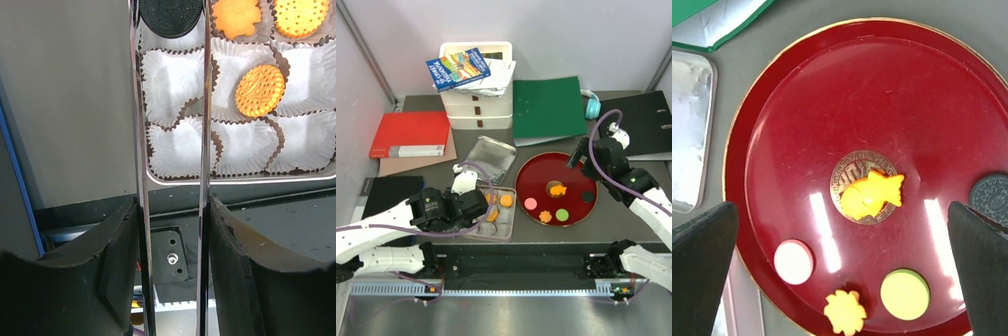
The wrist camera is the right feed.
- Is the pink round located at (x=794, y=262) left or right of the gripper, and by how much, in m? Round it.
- Left: 0.05 meters
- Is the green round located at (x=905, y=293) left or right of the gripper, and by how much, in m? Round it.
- Right: 0.05 meters
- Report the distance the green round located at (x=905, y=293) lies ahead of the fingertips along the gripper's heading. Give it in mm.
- 32 millimeters
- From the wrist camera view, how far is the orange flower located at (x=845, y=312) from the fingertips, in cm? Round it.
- 22 centimeters
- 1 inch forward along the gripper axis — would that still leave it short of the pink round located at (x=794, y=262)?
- Yes
